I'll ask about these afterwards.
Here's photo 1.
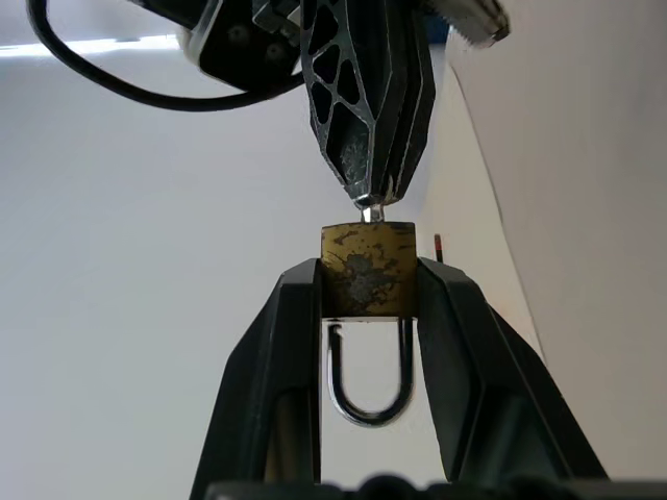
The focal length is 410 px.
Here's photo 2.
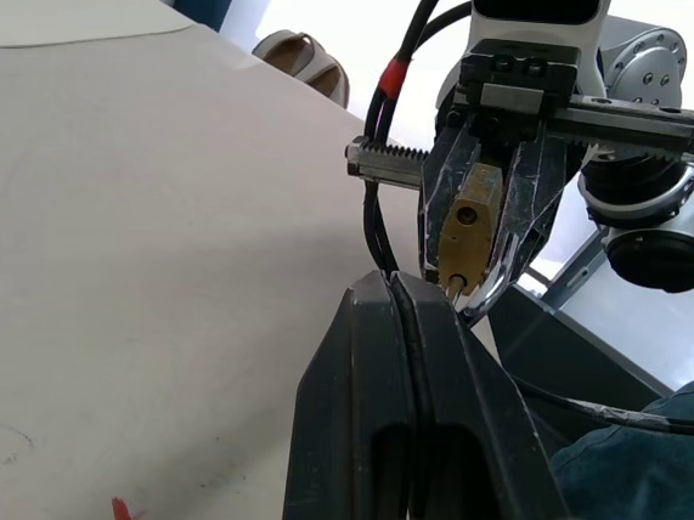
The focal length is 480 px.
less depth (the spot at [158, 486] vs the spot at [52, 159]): The spot at [158, 486].
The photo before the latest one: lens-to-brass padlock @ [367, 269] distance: 9.3 cm.
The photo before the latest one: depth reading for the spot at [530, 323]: 33.3 cm.
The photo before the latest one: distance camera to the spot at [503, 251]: 39.6 cm.
